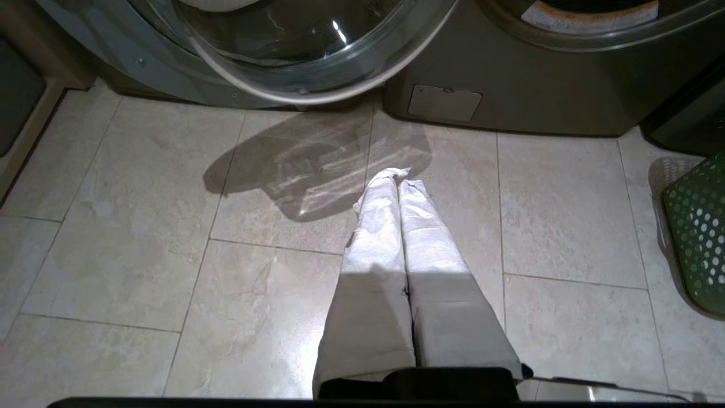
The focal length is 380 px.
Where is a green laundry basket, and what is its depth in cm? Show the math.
Location: (693, 196)
Edges: (693, 168), (693, 301)
Apparent size = 301 − 168 = 133 px
Real size ≈ 29.2 cm
Distance = focal length × real size / apparent size = 380 × 29.2 / 133 = 83.4 cm
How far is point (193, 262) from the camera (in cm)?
82.8
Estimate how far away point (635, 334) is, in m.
0.788
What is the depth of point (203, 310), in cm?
78.6
